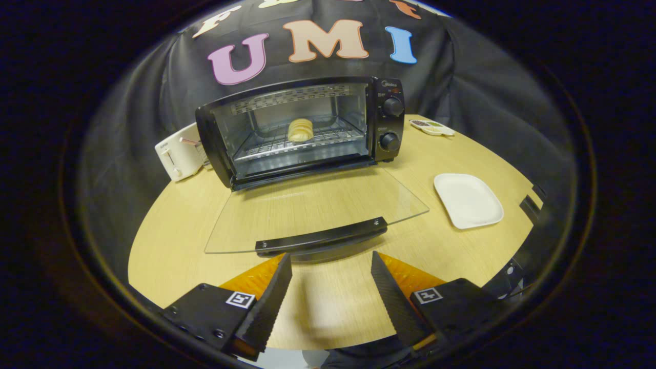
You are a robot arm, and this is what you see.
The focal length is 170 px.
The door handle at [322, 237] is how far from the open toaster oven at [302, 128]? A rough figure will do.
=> Roughly 9in in a straight line.
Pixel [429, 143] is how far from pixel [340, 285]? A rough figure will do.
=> Roughly 19in in a straight line.
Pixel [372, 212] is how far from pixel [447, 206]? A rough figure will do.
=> Roughly 5in in a straight line.
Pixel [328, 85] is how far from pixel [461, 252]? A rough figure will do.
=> Roughly 13in in a straight line.
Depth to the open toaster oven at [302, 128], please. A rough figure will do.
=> 11in.
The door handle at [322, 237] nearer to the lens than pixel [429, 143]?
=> yes
